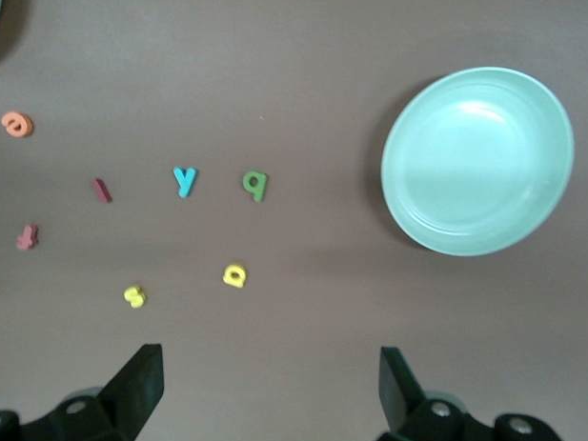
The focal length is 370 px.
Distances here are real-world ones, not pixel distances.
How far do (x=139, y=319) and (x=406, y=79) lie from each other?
431 mm

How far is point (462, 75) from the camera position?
0.36m

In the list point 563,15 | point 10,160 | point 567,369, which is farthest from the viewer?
point 567,369

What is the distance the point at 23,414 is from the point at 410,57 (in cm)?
69.1

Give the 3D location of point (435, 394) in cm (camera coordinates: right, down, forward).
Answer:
(19.5, 23.9, 49.9)

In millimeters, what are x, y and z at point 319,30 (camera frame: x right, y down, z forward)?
(26, -193, 373)

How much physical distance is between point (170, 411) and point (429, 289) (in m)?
0.40

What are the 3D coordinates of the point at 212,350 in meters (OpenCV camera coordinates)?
(-0.108, 0.173, 0.488)

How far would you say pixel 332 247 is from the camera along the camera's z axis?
441 mm

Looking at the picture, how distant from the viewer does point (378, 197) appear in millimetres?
422

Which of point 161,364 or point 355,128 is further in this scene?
point 355,128

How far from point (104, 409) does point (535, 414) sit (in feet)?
1.95

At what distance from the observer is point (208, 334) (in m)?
0.48

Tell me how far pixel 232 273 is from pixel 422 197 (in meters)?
0.24

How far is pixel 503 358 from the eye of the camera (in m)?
0.48

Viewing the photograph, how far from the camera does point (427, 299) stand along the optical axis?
458mm

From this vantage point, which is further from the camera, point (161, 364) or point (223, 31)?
point (223, 31)

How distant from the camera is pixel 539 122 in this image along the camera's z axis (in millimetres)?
379

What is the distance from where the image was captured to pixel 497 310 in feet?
1.51

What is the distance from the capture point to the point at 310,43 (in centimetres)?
37.6

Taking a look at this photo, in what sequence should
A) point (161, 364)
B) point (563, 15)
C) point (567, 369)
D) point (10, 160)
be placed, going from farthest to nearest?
point (567, 369) → point (10, 160) → point (563, 15) → point (161, 364)

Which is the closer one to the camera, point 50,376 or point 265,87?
point 265,87

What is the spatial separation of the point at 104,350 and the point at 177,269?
16.4cm
